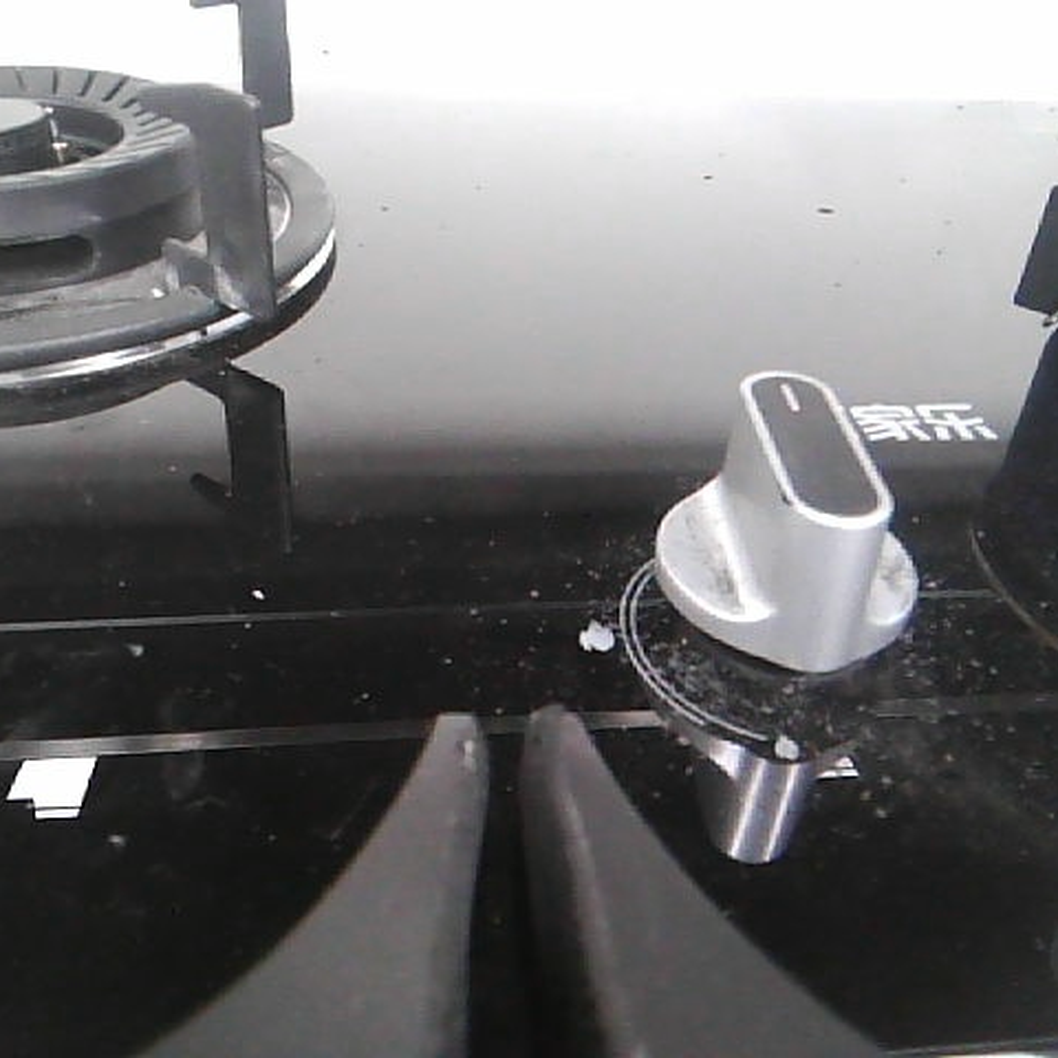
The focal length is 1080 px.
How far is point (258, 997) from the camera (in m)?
0.061
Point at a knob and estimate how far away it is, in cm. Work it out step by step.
Location: (779, 556)
Opposite edges: (739, 649), (860, 439)
Apparent span = √((860 − 739)² + (649 − 439)²) = 242 px
Real span ≈ 4.0 cm
Depth = focal length × real span ÷ apparent span = 1080 × 4.0 ÷ 242 = 17.9 cm
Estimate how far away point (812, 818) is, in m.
0.161
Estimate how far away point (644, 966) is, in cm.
6.4
